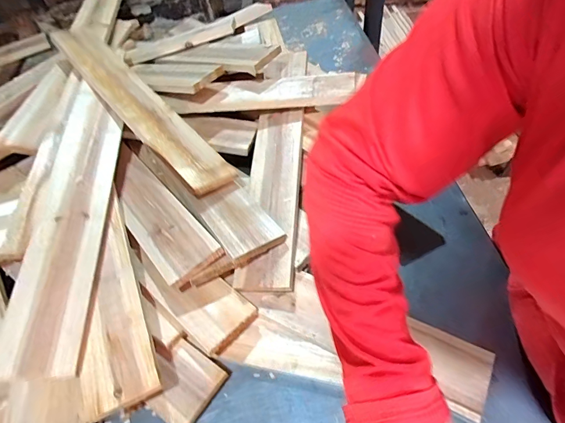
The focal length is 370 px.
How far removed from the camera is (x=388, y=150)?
26.9 centimetres

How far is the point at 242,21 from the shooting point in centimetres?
90.9

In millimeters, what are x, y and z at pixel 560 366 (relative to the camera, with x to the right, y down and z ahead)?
(262, 146, 346)

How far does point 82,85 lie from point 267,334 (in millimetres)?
536

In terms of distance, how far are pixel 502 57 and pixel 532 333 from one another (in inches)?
12.41

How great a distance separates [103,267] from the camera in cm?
47.6

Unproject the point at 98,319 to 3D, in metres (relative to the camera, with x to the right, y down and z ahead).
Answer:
(-0.217, 0.127, 0.433)

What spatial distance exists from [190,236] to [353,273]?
0.263 meters

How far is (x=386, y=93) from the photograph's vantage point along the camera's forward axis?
0.850ft

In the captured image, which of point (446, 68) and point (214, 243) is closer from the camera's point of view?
point (446, 68)

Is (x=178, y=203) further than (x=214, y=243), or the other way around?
(x=178, y=203)

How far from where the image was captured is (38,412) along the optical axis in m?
0.419

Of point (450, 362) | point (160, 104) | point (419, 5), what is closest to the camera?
point (450, 362)

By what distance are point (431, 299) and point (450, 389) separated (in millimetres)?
136

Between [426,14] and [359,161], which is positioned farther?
[359,161]

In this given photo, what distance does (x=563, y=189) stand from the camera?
0.611ft

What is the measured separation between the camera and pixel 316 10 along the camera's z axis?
1038mm

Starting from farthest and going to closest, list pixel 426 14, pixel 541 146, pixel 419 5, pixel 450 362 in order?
pixel 419 5
pixel 450 362
pixel 426 14
pixel 541 146

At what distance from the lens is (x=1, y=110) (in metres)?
0.630

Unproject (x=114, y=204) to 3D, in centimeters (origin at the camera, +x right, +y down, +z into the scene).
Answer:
(-24.7, -1.0, 54.0)

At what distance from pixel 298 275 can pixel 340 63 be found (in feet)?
1.927

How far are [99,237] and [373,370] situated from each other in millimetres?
393

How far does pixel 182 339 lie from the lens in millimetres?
465
